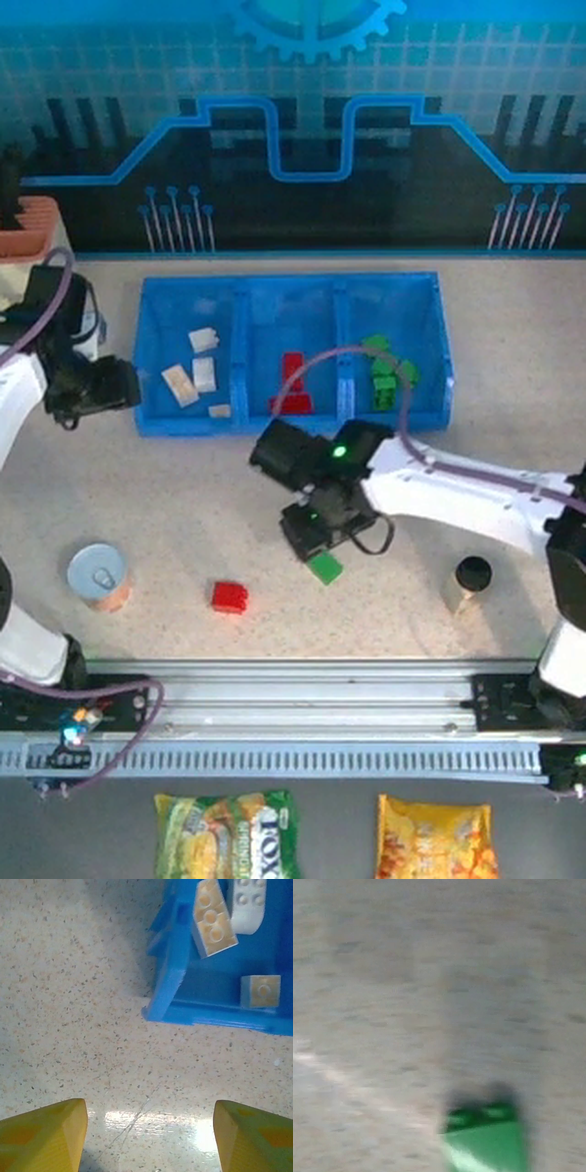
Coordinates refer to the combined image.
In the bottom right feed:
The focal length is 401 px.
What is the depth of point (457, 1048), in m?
0.162
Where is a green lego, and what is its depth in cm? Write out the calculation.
Location: (487, 1158)
Edge pixels: (448, 1160), (527, 1149)
Span in the image = √((527 - 448)² + (1160 - 1149)²) = 80 px
Real span ≈ 3.2 cm
Depth = focal length × real span / span in the image = 401 × 3.2 / 80 = 16.0 cm
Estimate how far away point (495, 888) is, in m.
0.146
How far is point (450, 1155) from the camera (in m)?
0.159
